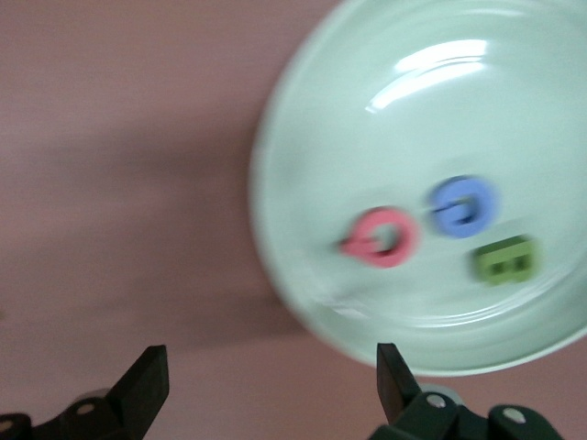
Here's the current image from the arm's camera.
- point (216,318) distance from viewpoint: 20.8 centimetres
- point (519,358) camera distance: 18.5 centimetres
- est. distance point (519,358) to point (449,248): 6.8 centimetres
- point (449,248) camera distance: 18.8 centimetres
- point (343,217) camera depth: 18.2 centimetres
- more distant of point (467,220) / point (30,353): point (30,353)
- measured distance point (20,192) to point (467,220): 23.2 centimetres
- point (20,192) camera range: 18.6 centimetres
